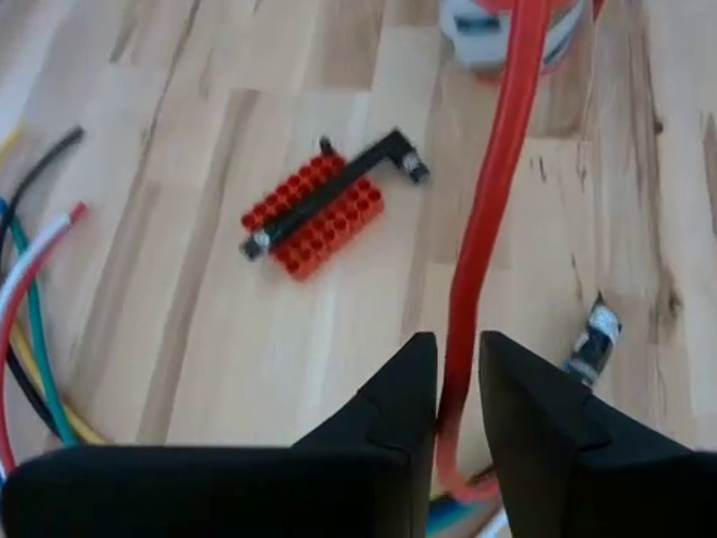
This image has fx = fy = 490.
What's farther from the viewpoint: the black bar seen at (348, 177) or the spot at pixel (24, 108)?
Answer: The spot at pixel (24, 108)
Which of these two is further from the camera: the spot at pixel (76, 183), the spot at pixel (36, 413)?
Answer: The spot at pixel (76, 183)
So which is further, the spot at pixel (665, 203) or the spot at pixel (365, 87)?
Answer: The spot at pixel (365, 87)
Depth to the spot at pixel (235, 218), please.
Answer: Approx. 278 millimetres
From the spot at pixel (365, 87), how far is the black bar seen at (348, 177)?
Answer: Approx. 75 millimetres
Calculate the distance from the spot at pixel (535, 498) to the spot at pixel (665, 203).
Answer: Approx. 236 millimetres
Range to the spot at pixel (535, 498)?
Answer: Approx. 67 millimetres
